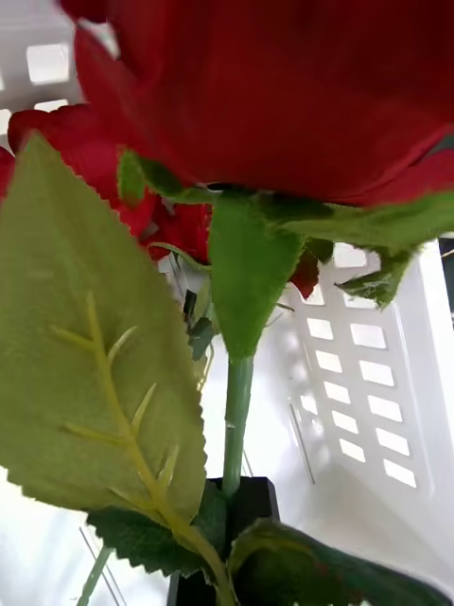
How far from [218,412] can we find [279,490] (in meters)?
0.087

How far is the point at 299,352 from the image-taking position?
0.904 ft

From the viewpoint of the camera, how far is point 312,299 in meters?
0.249

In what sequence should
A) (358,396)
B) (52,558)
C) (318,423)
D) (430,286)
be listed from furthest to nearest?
(318,423)
(358,396)
(52,558)
(430,286)

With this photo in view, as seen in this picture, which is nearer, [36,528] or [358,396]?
[36,528]

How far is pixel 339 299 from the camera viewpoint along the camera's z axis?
23.0 centimetres

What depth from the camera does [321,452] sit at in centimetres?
29.1

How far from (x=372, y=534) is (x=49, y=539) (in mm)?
217

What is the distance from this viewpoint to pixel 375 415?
0.247 metres

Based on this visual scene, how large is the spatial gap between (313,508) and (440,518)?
90 millimetres

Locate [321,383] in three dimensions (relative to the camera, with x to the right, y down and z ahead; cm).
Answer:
(7.3, 5.8, 27.5)

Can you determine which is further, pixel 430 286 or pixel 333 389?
pixel 333 389

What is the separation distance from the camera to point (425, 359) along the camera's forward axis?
0.197 metres

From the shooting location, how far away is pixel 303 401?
0.281 m

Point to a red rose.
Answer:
(285, 96)

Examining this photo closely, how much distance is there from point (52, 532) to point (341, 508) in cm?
20.5

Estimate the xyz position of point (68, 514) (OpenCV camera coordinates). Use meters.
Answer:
(-0.090, 0.123, 0.215)

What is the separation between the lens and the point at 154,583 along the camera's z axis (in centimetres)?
23.8
